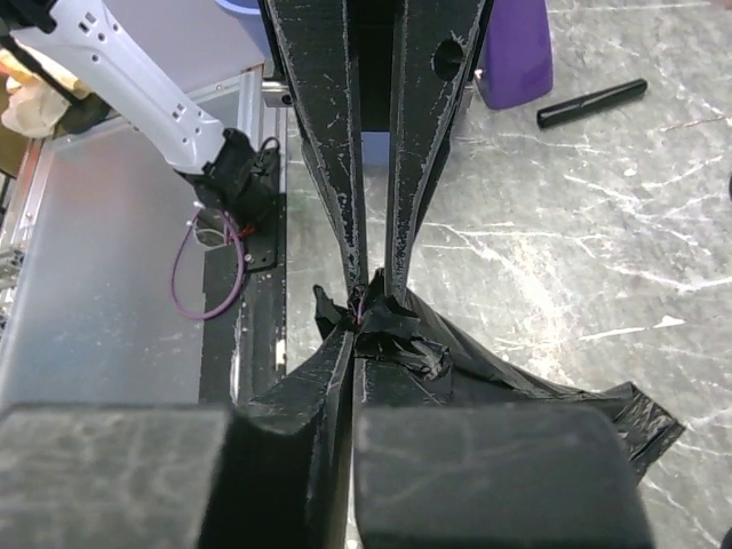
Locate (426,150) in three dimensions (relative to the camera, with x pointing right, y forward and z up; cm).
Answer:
(1.4, 12.4, 3.4)

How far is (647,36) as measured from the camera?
57.3 cm

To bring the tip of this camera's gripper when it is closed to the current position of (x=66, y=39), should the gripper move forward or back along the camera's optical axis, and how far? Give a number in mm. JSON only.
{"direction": "forward", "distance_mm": 217}

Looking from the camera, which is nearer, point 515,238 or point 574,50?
point 515,238

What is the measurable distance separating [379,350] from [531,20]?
52.1cm

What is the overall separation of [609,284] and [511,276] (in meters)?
0.10

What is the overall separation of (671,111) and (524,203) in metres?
0.20

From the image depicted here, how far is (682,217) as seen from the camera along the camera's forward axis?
1.557 ft

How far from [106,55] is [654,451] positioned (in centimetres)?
60.6

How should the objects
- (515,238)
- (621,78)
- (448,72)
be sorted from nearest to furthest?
1. (448,72)
2. (515,238)
3. (621,78)

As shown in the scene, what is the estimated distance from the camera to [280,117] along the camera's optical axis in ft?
2.35

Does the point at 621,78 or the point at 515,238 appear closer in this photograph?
the point at 515,238

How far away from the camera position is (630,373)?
43.4cm

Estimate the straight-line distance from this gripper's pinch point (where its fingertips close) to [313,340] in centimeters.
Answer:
41.1

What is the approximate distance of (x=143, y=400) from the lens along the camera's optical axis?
0.59 meters

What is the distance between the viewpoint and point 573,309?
472mm

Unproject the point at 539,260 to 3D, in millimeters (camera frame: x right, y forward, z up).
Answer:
(185, 503, 14)

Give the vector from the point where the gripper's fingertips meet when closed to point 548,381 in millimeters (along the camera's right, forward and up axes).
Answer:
(181, 304, -92)

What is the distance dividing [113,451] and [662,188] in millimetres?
581

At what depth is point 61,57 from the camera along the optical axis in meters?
0.38

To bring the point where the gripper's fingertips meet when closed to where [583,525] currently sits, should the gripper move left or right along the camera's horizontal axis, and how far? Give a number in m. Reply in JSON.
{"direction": "right", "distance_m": 0.019}

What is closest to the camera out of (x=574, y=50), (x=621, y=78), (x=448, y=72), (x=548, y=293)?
(x=448, y=72)

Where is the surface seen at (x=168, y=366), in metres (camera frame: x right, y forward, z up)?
(-0.274, 0.595, -0.125)

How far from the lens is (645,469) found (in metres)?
0.40

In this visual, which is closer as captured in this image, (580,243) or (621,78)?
(580,243)

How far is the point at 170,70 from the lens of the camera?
775 millimetres

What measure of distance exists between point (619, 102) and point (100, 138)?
2.861ft
